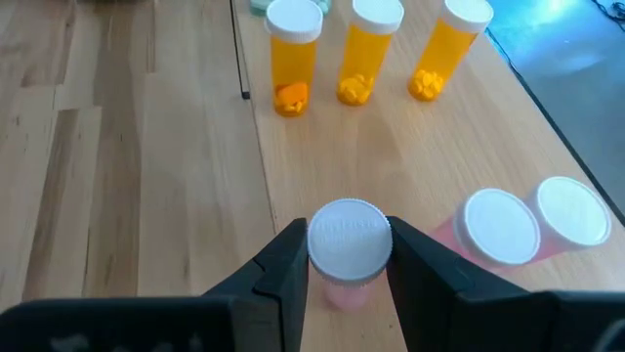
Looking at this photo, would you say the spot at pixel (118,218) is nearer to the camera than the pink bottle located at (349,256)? no
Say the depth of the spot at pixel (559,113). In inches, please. 65.7 in
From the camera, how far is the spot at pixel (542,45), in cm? 195.6 cm
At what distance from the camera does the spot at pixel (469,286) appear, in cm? 6.1 cm
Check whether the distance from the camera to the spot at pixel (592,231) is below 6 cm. no
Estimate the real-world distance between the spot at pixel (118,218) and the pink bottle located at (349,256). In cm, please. 28.7 cm
